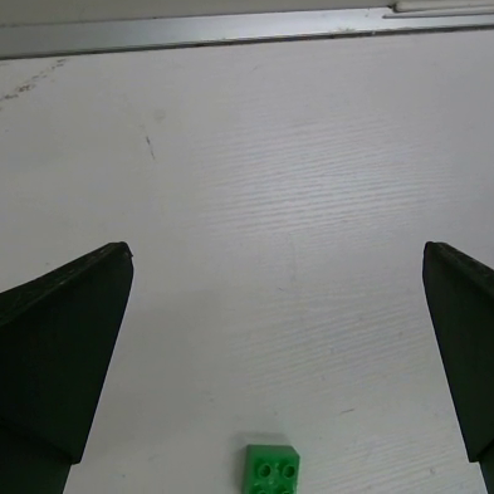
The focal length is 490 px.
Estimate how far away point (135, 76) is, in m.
0.335
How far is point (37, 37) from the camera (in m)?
0.327
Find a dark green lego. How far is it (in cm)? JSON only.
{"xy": [270, 465], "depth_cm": 30.6}
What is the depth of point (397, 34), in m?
0.399
